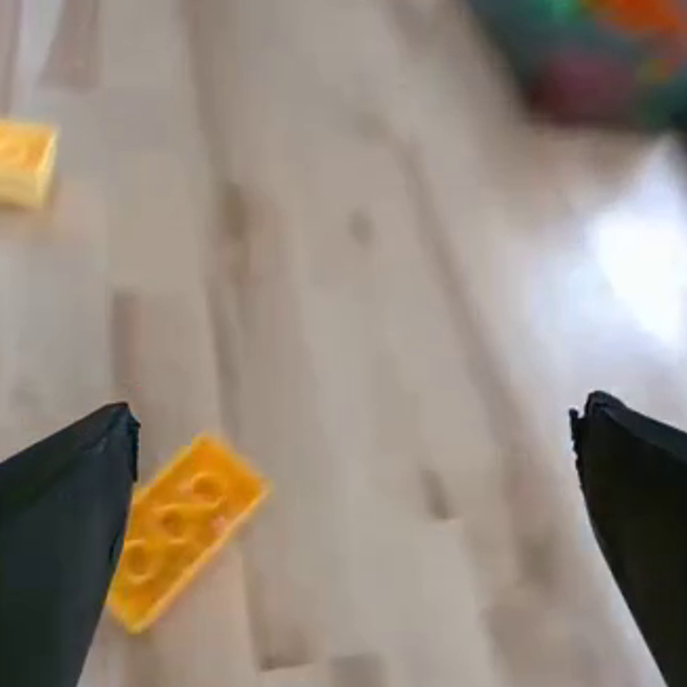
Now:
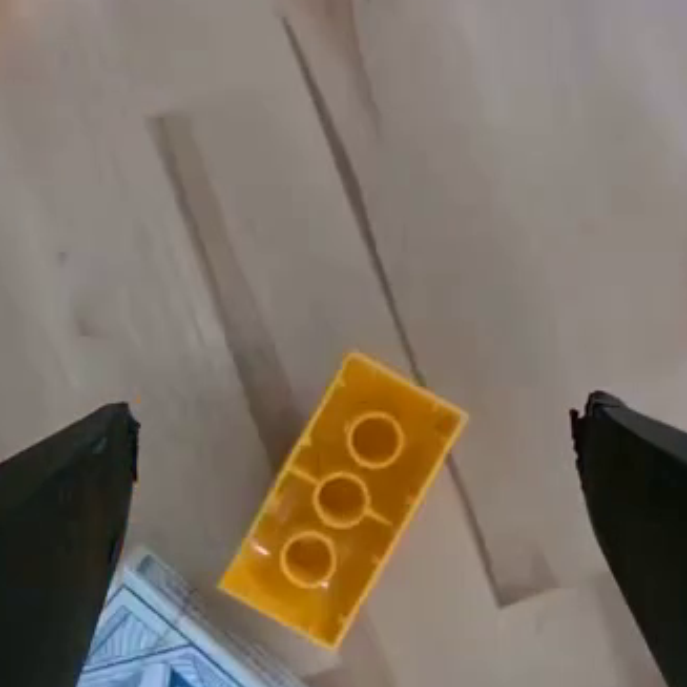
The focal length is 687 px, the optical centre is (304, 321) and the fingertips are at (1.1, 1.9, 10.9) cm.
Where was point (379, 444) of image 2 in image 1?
[207, 494]
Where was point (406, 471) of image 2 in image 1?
[220, 514]
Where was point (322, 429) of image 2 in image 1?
[172, 475]
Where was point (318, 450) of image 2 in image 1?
[165, 489]
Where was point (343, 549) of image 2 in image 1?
[162, 558]
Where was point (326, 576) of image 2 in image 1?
[146, 575]
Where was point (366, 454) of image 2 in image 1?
[197, 499]
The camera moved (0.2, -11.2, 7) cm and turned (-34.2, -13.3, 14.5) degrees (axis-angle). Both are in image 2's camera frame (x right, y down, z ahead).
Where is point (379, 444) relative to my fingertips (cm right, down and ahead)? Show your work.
Same point in image 1: (207, 494)
Lens distortion: small
Corrected for the turn = (207, 494) rotated by (34.2, 13.3, -14.5) degrees = (363, 71)
Disparity in y = 71 - 444 = -373 px
Pixels from centre = 71 - 321 = -250 px
Depth = (focal length * move down - pixels from centre * move ahead) / disparity = (687 * (-11.2) - (-250) * 7) / (-373) = (-7694.4 - (-1750)) / (-373) = -5944.4 / (-373) = 15.9 cm
Right of the camera = (x - centre x) * depth / focal length = (379 - 304) * 15.9 / 687 = 1.7 cm
Down from the camera = (y - centre y) * depth / focal length = (444 - 321) * 15.9 / 687 = 2.8 cm
Offset = (right, down, depth) - fingertips = (1.7, 2.8, 15.9) - (1.1, 1.9, 10.9) = (0.6, 0.9, 5.0) cm
Between the fingers? no
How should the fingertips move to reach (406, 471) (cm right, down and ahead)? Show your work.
Same point in image 1: (220, 514)
Lens distortion: small
Corrected for the turn = (220, 514) rotated by (34.2, 13.3, -14.5) degrees = (381, 88)
Disparity in y = 88 - 471 = -383 px
Pixels from centre = 88 - 321 = -233 px
Depth = (focal length * move down - pixels from centre * move ahead) / disparity = (687 * (-11.2) - (-233) * 7) / (-383) = (-7694.4 - (-1631)) / (-383) = -6063.4 / (-383) = 15.8 cm
Right of the camera = (x - centre x) * depth / focal length = (406 - 304) * 15.8 / 687 = 2.3 cm
Down from the camera = (y - centre y) * depth / focal length = (471 - 321) * 15.8 / 687 = 3.4 cm
Offset = (right, down, depth) - fingertips = (2.3, 3.4, 15.8) - (1.1, 1.9, 10.9) = (1.2, 1.5, 4.9) cm
Between the fingers? no
